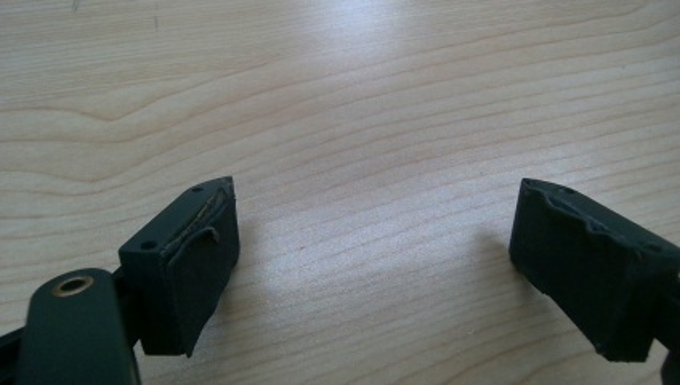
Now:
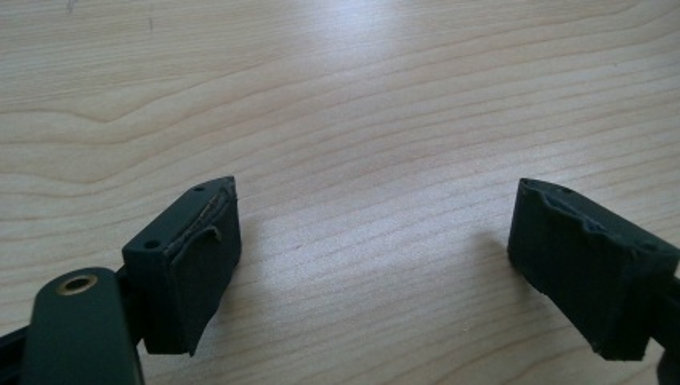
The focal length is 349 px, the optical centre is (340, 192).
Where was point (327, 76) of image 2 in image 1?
[333, 76]
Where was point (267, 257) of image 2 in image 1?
[270, 258]
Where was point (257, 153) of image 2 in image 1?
[261, 153]
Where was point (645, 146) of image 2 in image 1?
[653, 149]
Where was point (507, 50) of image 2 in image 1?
[514, 51]
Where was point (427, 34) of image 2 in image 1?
[433, 34]
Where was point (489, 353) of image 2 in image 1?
[494, 357]
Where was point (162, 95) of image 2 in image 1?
[167, 94]
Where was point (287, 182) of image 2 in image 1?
[292, 182]
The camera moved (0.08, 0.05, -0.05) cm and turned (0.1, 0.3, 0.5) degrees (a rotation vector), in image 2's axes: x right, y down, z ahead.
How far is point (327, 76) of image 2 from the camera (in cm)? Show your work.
Match in image 1: (333, 76)
Lens distortion: small
With the camera's turn undone = (333, 76) rotated by (-0.1, -0.3, -0.5) degrees = (330, 77)
Shift in x = 330 - 327 = 3 px, too small to triangulate
Depth ~ 13.1 cm
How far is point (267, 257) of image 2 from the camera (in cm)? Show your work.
Match in image 1: (270, 258)
Lens distortion: small
With the camera's turn undone = (270, 258) rotated by (-0.1, -0.3, -0.5) degrees = (269, 259)
Shift in x = 269 - 267 = 2 px, too small to triangulate
Depth ~ 10.0 cm
